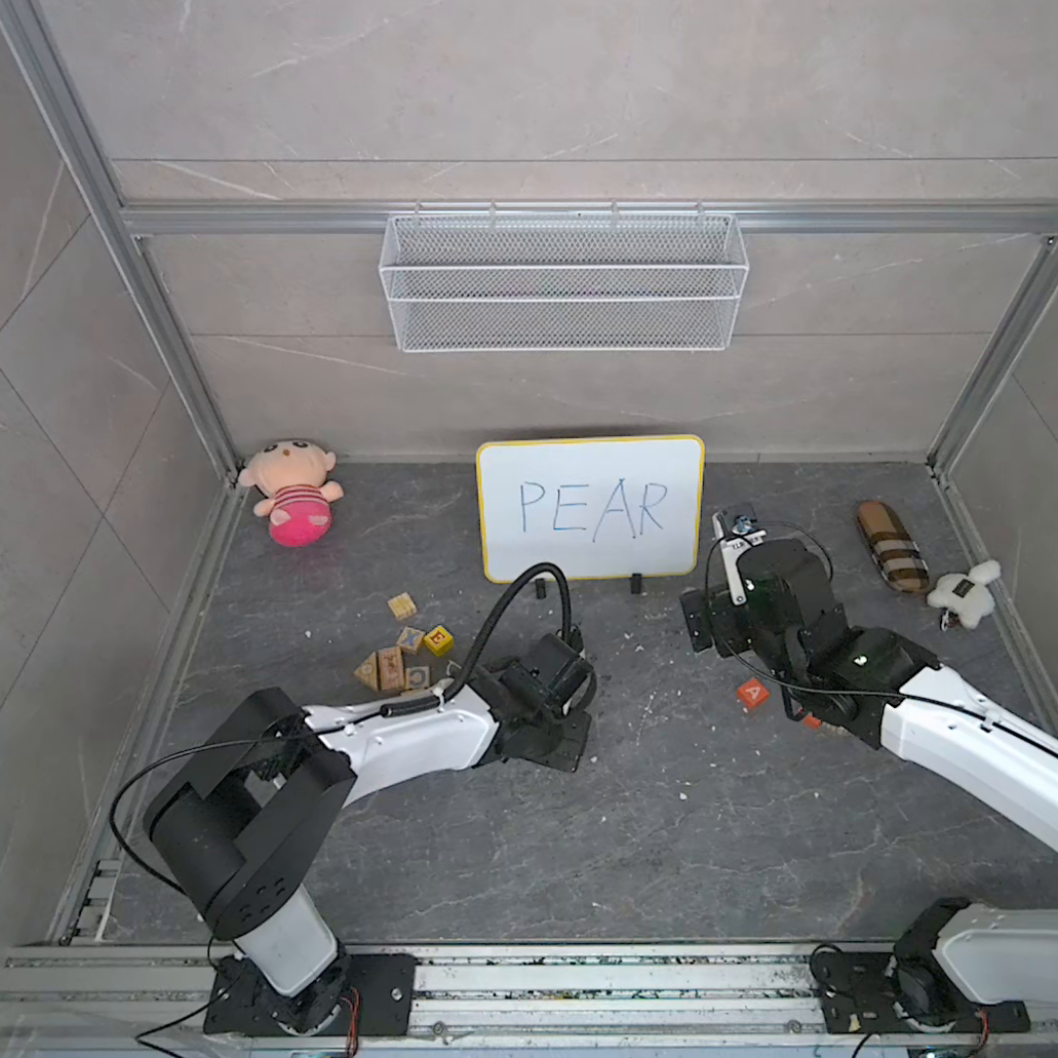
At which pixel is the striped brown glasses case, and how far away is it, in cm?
(895, 554), 107.9 cm
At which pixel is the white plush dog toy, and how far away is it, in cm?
(966, 598), 102.6 cm
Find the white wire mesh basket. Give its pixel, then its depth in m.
(437, 298), 0.956 m
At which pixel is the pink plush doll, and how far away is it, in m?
(291, 478), 1.118 m
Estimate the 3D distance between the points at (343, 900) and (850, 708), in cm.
58.7
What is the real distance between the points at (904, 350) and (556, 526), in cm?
58.7
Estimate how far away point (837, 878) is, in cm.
82.8
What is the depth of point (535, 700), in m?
0.708
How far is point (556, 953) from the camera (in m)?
0.784
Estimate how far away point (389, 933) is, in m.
0.793
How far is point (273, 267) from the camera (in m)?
1.009
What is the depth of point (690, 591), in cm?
74.8
